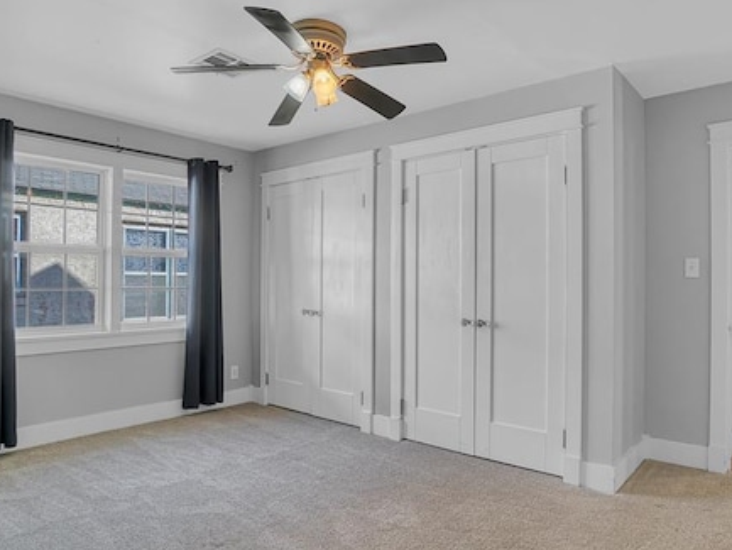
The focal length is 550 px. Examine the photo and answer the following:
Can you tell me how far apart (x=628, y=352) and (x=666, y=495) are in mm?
823

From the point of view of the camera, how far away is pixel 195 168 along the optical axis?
16.3ft

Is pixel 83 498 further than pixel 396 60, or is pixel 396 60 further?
pixel 83 498

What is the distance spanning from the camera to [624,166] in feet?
10.7

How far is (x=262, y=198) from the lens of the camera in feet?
17.7

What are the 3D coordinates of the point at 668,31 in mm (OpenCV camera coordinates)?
(1527, -1226, 2661)

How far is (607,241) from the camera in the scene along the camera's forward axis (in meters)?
3.13

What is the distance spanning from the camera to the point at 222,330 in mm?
5165

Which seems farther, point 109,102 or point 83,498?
point 109,102

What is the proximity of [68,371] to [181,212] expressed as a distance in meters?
1.62

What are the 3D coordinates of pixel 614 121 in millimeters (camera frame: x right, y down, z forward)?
(1459, -901, 3120)

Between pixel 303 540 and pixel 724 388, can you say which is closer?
pixel 303 540

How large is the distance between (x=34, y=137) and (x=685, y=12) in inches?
166

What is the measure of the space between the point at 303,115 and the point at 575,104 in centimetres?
202

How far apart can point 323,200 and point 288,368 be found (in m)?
1.58

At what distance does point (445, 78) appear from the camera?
3.41m

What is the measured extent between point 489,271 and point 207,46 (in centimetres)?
215

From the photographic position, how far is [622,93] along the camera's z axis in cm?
323

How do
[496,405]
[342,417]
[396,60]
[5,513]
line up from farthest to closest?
[342,417]
[496,405]
[5,513]
[396,60]

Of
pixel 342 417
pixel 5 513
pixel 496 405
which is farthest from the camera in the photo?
pixel 342 417

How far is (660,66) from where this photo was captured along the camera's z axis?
3.08m

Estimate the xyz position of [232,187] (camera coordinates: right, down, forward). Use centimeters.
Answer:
(-125, -84, 538)

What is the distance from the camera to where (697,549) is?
2368 mm
